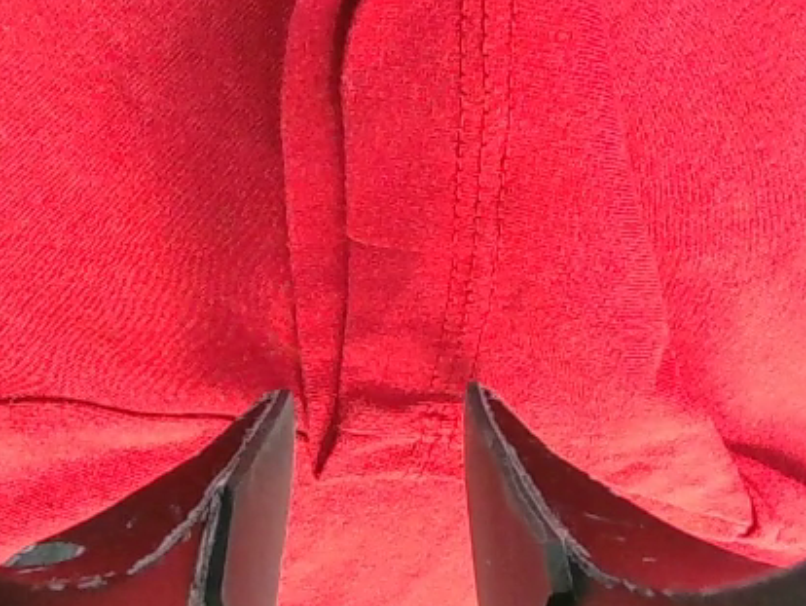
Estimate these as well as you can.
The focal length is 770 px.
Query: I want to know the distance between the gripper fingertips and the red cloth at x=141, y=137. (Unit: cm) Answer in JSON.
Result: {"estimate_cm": 6.6}
